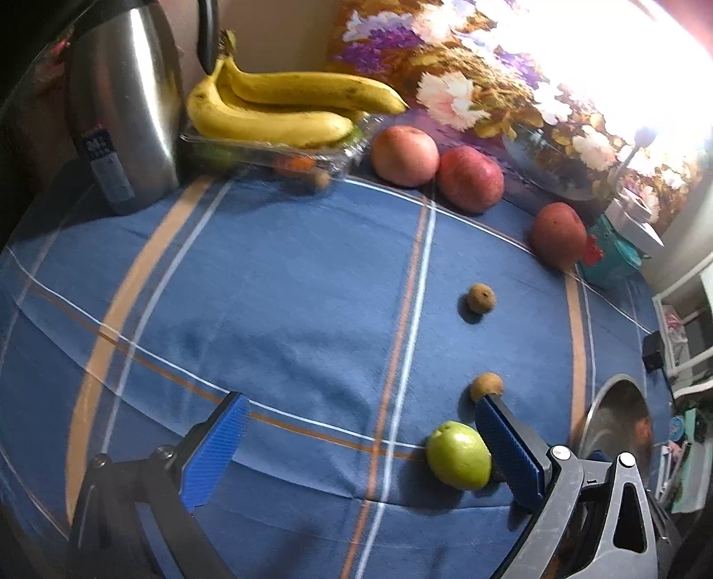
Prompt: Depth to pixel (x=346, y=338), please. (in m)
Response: 0.191 m

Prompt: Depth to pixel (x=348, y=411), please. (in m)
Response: 0.170 m

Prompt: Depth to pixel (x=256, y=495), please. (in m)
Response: 0.134 m

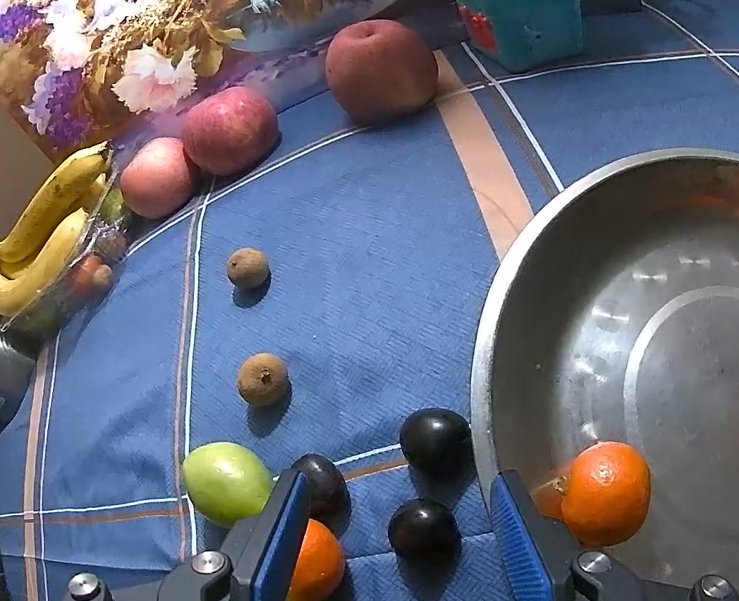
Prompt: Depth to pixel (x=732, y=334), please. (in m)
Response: 0.143 m

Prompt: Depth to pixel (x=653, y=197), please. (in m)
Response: 0.169 m

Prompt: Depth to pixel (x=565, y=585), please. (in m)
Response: 0.059 m

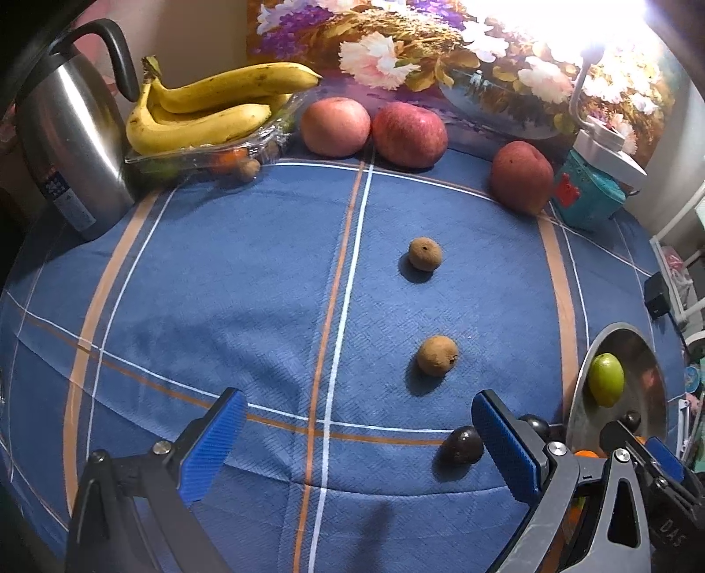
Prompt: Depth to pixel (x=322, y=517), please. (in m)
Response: 0.132 m

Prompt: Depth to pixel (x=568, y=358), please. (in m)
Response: 0.187 m

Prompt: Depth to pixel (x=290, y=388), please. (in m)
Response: 0.163 m

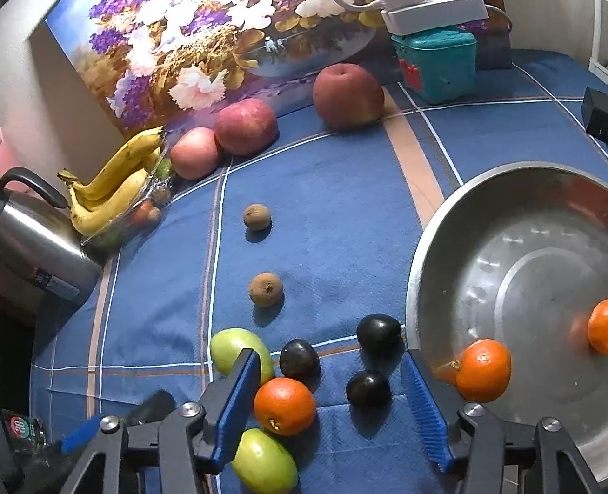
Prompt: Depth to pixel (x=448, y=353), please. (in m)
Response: 0.150 m

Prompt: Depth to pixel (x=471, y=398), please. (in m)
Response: 0.119 m

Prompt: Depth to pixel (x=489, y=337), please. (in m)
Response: 0.149 m

